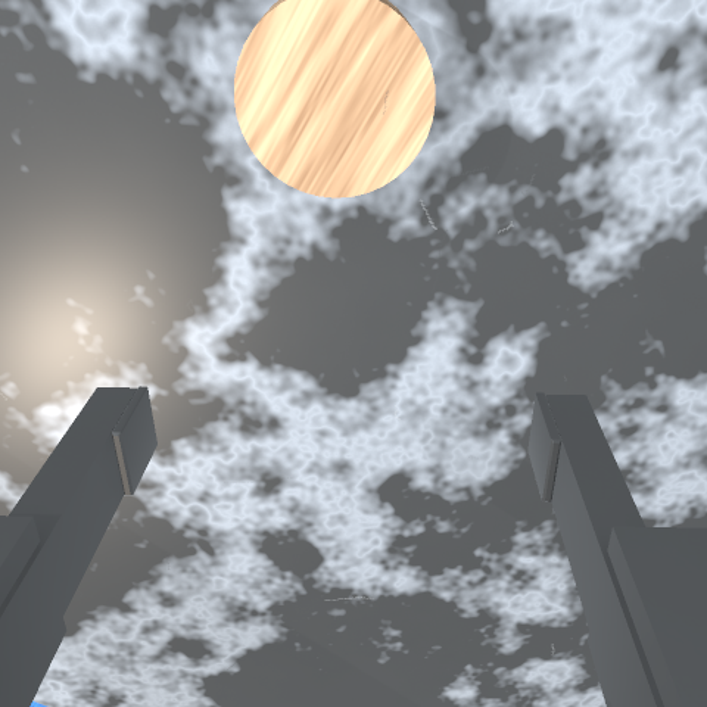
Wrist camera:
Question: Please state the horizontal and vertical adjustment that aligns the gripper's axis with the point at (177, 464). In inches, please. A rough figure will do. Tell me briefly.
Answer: Go 3 in to the left and 3 in down.

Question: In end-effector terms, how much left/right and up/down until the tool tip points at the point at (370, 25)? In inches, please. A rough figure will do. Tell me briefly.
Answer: Slide 0 in to the right and 3 in up.

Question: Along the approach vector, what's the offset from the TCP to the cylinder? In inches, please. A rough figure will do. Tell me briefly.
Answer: Looks like 2 in.

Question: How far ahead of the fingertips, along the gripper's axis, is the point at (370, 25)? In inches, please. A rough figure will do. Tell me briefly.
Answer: Approximately 2 in.

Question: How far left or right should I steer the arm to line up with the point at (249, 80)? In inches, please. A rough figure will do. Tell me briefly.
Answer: Maybe 1 in to the left.

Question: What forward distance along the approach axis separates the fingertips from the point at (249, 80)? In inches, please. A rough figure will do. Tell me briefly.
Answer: Approx. 2 in.

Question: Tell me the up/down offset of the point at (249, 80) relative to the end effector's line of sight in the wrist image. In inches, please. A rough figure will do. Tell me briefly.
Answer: Should be 3 in up.

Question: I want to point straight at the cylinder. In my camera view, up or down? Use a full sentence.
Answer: It has to go up to point at the cylinder.

